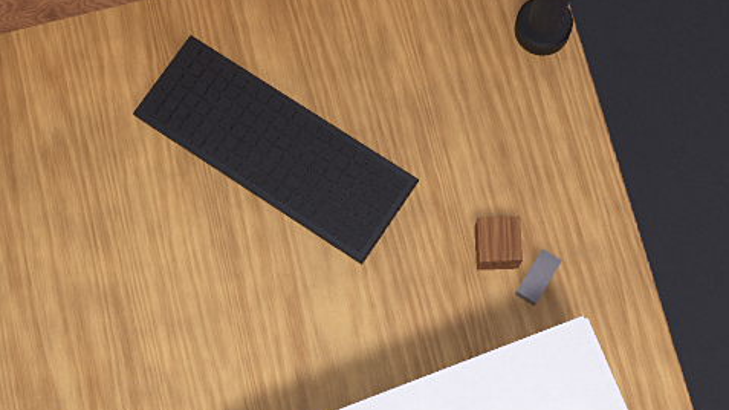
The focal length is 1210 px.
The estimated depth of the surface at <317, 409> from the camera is 148 centimeters.
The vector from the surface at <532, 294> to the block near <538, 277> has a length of 2 centimeters.
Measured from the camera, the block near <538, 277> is 149 centimeters away.
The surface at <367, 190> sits 153 centimeters from the camera.
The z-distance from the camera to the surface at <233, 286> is 152 centimeters.
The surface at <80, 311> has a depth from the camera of 152 centimeters.
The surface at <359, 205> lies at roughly 153 centimeters from the camera.
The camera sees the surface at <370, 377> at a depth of 149 centimeters.
